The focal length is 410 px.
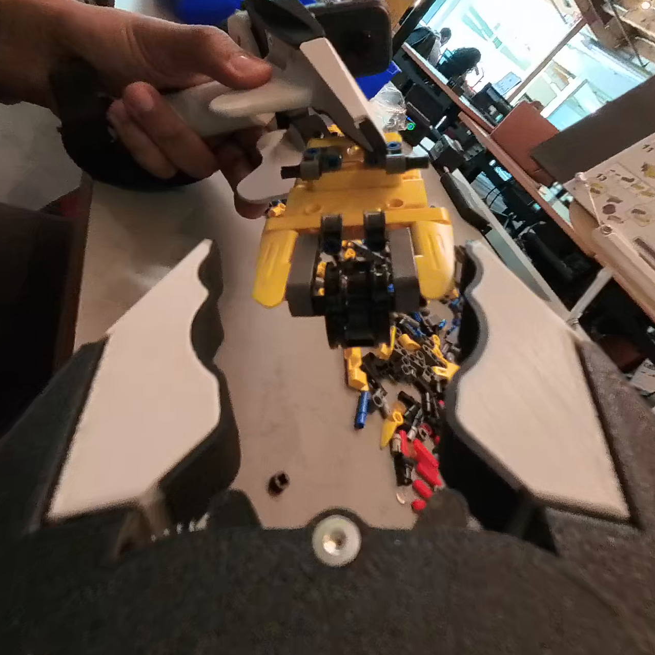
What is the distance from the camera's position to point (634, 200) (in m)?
0.44

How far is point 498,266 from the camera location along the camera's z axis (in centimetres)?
11.2

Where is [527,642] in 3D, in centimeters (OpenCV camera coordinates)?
(2.2, 3.3, 4.7)

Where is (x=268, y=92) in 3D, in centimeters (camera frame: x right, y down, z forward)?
(-2.5, -10.2, 16.8)

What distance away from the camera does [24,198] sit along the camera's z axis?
0.87m

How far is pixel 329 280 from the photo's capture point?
131 mm

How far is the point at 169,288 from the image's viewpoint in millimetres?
107

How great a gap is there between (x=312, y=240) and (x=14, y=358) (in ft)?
0.91

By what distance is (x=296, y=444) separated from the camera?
0.645 ft

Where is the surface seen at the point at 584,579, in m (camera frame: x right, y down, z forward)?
(0.032, 0.031, 0.054)

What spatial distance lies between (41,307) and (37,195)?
2.429 feet

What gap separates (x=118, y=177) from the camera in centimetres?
22.2

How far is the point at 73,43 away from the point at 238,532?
251 mm

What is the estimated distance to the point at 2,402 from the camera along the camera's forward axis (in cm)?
32.5

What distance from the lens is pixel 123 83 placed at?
203 millimetres

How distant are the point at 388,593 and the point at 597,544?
0.03m
